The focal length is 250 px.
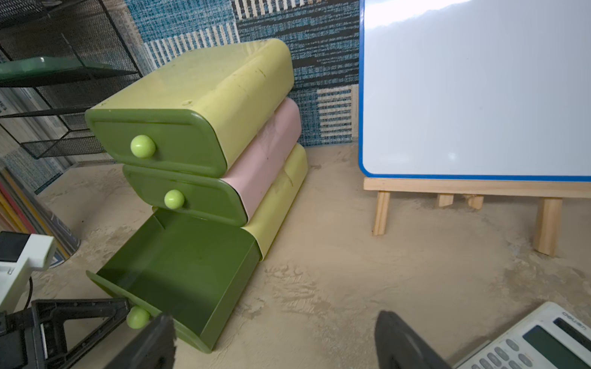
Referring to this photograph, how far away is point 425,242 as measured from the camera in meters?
0.357

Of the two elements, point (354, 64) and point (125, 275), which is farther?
point (354, 64)

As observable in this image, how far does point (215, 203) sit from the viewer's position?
30.3 centimetres

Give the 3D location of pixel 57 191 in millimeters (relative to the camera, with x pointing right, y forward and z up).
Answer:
(-637, 624, -18)

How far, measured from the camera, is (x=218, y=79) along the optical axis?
0.872ft

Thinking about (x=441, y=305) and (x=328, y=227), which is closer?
(x=441, y=305)

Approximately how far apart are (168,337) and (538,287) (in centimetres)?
37.7

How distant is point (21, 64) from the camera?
0.406 metres

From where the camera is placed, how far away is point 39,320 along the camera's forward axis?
212 millimetres

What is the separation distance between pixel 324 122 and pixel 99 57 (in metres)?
0.537

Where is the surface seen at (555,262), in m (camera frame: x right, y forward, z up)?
(0.296, 0.315, -0.084)

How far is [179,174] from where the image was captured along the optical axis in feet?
0.963

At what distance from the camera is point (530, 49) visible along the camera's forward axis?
0.265 m

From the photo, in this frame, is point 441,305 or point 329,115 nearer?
point 441,305

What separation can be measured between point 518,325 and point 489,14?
28.5cm

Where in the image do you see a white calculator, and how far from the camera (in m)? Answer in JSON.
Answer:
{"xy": [559, 367], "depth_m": 0.235}

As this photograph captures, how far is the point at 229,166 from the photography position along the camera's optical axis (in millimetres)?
260

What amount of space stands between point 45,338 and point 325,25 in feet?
1.834
